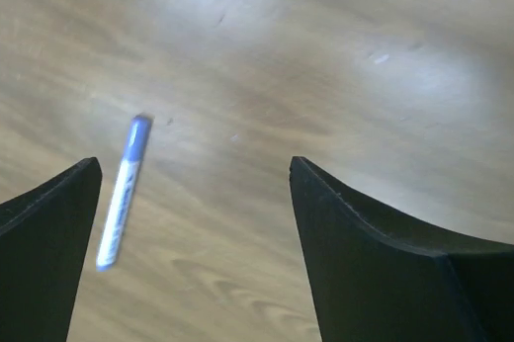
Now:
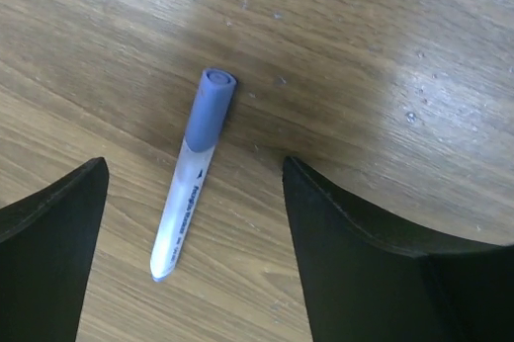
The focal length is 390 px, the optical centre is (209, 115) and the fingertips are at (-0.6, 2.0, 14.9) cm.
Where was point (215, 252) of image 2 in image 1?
[139, 246]
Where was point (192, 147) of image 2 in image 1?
[128, 160]
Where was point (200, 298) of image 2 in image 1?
[130, 293]
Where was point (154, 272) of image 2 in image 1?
[98, 262]
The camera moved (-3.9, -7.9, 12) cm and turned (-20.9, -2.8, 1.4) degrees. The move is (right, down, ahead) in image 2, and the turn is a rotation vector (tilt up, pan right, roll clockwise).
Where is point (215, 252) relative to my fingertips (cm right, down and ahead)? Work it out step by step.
Match in image 1: (139, 246)
Lens distortion: small
Corrected for the turn = (139, 246) rotated by (20.9, 2.8, -1.4) degrees = (163, 100)
Parallax in y = 100 − 252 = -152 px
Pixels from centre = 100 − 115 = -15 px
Depth = (focal length × move down − pixels from centre × move ahead) ÷ parallax = (390 × (-7.9) − (-15) × 12) ÷ (-152) = (-3081 − (-180)) ÷ (-152) = -2901 ÷ (-152) = 19.1 cm
Right of the camera = (x − centre x) × depth ÷ focal length = (215 − 209) × 19.1 ÷ 390 = 0.3 cm
Down from the camera = (y − centre y) × depth ÷ focal length = (252 − 115) × 19.1 ÷ 390 = 6.7 cm
Offset = (right, down, depth) − fingertips = (0.3, 6.7, 19.1) − (-0.6, 2.0, 14.9) = (0.9, 4.7, 4.2) cm
If I closed now, would that point be between the fingertips? no
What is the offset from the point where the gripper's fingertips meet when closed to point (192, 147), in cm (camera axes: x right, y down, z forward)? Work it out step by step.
Match in image 1: (128, 160)
Lens distortion: small
Corrected for the turn = (128, 160) rotated by (20.9, 2.8, -1.4) degrees = (146, 17)
Parallax in y = 17 − 147 = -130 px
Pixels from centre = 17 − 115 = -98 px
Depth = (focal length × move down − pixels from centre × move ahead) ÷ parallax = (390 × (-7.9) − (-98) × 12) ÷ (-130) = (-3081 − (-1176)) ÷ (-130) = -1905 ÷ (-130) = 14.7 cm
Right of the camera = (x − centre x) × depth ÷ focal length = (192 − 209) × 14.7 ÷ 390 = -0.6 cm
Down from the camera = (y − centre y) × depth ÷ focal length = (147 − 115) × 14.7 ÷ 390 = 1.2 cm
Offset = (right, down, depth) − fingertips = (-0.6, 1.2, 14.7) − (-0.6, 2.0, 14.9) = (0.0, -0.8, -0.2) cm
If I closed now, would that point be between the fingertips? yes
